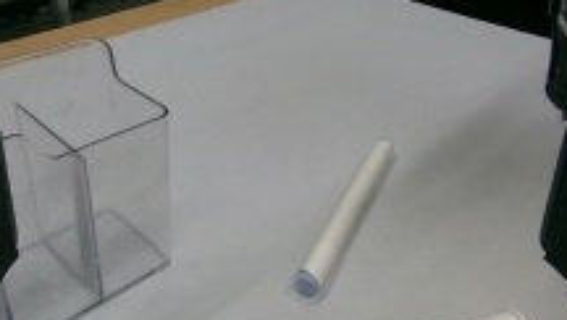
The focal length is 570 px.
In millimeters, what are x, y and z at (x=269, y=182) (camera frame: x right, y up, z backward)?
(-10, -14, -352)

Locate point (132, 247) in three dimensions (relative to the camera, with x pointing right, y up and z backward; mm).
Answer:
(-70, -40, -257)

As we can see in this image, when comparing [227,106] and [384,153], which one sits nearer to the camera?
[384,153]

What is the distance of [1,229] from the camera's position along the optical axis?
0.274 ft

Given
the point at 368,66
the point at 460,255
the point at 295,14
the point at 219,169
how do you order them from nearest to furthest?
the point at 460,255 → the point at 219,169 → the point at 368,66 → the point at 295,14

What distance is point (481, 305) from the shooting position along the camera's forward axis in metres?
0.282

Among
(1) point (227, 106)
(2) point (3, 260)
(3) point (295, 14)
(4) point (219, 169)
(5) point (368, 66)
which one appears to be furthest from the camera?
(3) point (295, 14)

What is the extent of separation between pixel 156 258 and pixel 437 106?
0.877 feet

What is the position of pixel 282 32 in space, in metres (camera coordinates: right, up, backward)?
(-0.003, 0.124, -0.561)

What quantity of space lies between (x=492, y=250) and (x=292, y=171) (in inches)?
4.85

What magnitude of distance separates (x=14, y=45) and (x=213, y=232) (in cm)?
35.2

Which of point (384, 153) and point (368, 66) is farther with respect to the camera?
point (368, 66)

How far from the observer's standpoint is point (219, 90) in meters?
0.449

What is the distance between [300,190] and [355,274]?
73 millimetres

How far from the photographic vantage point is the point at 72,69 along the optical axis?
257 mm

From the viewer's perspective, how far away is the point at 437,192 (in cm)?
35.7

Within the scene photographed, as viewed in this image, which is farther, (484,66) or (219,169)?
(484,66)

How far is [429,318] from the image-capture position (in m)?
0.273

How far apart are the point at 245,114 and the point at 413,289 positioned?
0.190m

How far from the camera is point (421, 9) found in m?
0.643

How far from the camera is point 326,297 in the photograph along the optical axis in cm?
27.7

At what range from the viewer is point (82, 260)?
0.236 m

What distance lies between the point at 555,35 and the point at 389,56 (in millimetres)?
262
